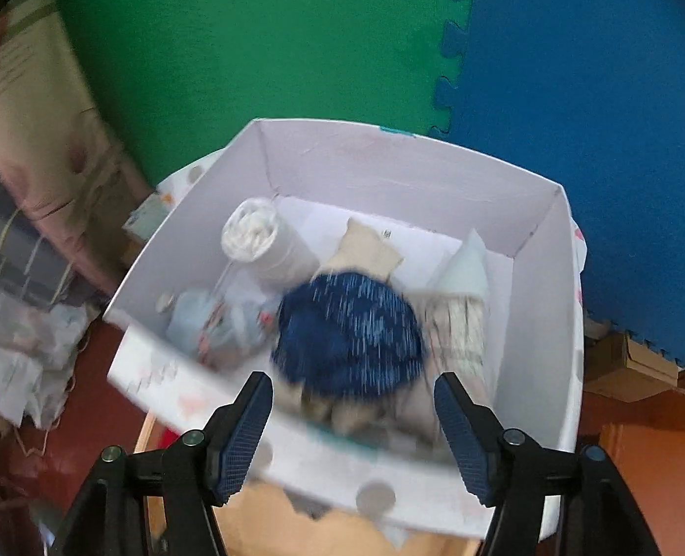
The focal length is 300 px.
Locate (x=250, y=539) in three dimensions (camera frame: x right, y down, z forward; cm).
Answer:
(-12.4, 33.0, 26.5)

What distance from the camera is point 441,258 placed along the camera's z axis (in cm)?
28.7

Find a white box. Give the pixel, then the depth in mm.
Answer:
(531, 319), 197 mm

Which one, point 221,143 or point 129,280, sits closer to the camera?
point 129,280

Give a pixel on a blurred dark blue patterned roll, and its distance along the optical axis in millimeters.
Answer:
(349, 329), 154 millimeters

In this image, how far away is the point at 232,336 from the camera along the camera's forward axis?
0.231 m

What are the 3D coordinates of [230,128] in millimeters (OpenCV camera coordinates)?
(-187, -250, 437)

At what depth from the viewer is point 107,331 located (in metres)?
0.779

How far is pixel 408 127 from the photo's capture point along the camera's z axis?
347 mm

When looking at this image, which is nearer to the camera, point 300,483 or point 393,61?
point 300,483

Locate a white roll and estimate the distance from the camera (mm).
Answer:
[256, 235], 224 mm

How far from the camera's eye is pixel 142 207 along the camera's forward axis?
24.74 inches

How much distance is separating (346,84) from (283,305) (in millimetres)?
300

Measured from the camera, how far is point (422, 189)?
262 millimetres

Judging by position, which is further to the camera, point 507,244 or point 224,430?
point 507,244

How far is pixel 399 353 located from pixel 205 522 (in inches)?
4.87

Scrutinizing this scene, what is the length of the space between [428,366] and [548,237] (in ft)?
0.493

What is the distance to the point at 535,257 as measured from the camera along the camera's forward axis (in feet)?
0.722

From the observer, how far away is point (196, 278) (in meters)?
0.258

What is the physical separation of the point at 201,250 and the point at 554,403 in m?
0.293
